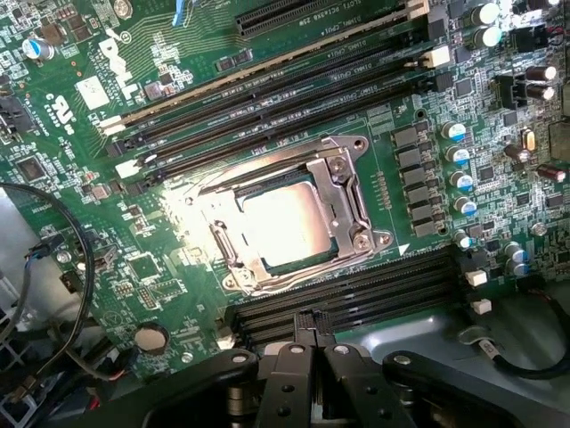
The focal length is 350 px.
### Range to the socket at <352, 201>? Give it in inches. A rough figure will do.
7 inches

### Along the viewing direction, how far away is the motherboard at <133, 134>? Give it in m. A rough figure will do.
0.18 metres

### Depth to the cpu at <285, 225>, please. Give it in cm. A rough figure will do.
19 centimetres

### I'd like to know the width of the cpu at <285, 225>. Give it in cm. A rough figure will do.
4 centimetres

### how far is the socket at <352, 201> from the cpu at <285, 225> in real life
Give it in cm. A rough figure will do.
4 centimetres

